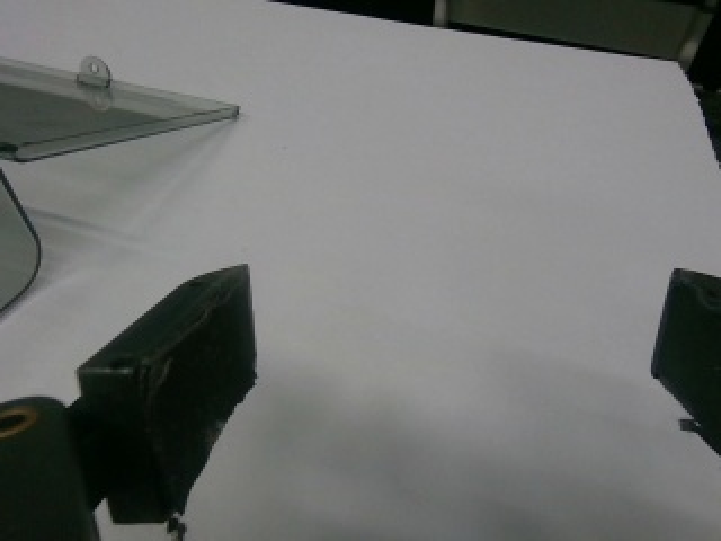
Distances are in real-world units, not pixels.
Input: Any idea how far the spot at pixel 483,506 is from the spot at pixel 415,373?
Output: ~42 millimeters
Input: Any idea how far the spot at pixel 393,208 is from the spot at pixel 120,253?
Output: ~105 millimeters
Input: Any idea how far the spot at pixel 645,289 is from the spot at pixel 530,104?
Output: ~151 millimeters
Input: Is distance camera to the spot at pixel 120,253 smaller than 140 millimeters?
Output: No
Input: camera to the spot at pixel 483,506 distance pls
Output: ~119 millimeters
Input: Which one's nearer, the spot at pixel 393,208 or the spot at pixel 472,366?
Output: The spot at pixel 472,366
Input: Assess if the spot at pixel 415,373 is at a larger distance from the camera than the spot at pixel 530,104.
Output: No
